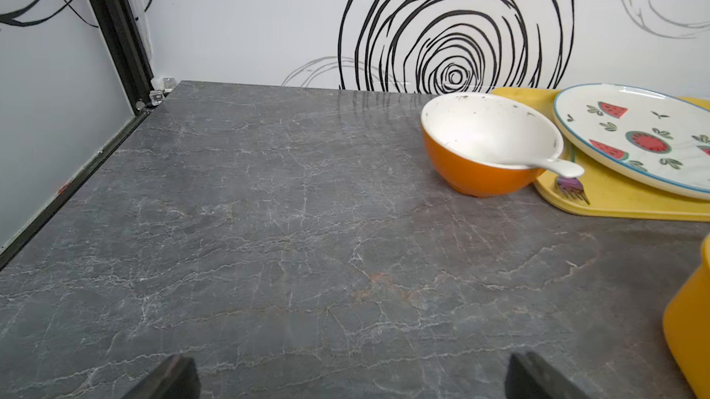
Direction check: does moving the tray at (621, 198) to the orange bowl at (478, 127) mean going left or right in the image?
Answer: left
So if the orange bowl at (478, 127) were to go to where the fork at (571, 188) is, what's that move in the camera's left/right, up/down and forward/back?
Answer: 0.074 metres to the right, then 0.056 metres down, then 0.030 metres back
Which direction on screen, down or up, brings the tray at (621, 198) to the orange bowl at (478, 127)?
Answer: up
